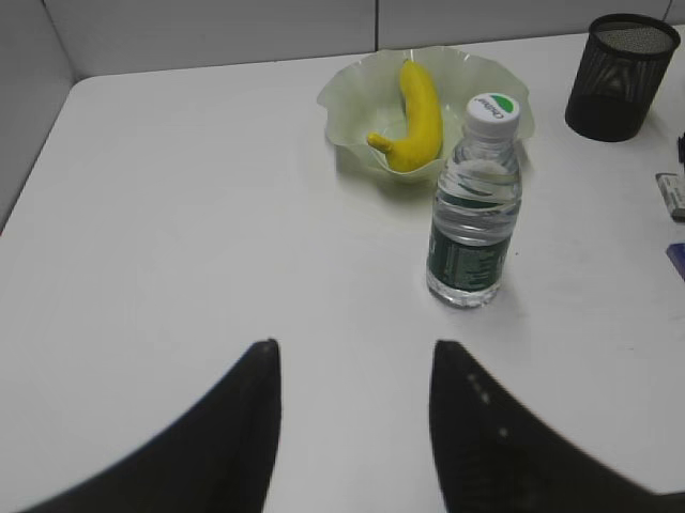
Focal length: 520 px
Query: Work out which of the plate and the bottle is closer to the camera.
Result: The bottle.
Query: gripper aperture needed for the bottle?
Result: 0.057 meters.
